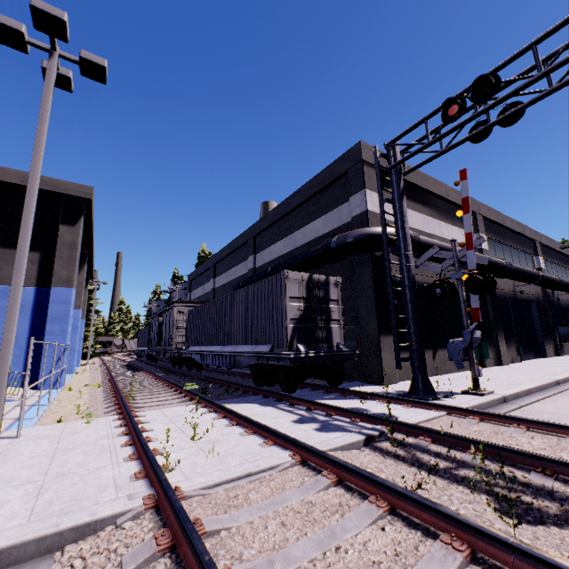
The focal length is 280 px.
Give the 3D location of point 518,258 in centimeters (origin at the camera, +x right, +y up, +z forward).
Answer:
(1895, 212, 2302)

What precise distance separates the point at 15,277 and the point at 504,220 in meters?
27.8

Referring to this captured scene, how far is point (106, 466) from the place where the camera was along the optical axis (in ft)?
14.4

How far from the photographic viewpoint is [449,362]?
569 inches

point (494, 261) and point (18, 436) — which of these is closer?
point (18, 436)

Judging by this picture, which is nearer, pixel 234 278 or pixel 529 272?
pixel 529 272

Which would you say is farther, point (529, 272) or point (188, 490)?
point (529, 272)

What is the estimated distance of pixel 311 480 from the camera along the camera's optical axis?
377 centimetres

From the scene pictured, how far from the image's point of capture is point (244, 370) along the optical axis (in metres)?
21.2

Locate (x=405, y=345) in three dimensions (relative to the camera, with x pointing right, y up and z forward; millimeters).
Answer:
(4086, -2050, 9578)

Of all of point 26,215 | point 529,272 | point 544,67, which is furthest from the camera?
point 529,272

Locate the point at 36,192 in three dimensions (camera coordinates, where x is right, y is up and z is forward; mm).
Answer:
(-6059, 2244, 6938)

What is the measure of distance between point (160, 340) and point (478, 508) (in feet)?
102

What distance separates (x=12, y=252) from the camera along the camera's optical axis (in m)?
14.3

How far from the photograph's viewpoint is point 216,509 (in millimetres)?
3244

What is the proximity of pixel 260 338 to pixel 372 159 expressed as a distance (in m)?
9.91

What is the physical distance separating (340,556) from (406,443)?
3.18 meters

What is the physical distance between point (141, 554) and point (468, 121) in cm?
1096

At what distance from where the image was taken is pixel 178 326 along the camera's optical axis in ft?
68.1

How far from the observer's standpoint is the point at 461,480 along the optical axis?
3.93 metres

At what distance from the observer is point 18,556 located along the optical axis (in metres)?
2.68

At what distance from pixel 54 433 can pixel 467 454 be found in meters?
8.07

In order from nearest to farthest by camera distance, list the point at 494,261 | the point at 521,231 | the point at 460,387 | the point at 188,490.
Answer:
the point at 188,490, the point at 460,387, the point at 494,261, the point at 521,231
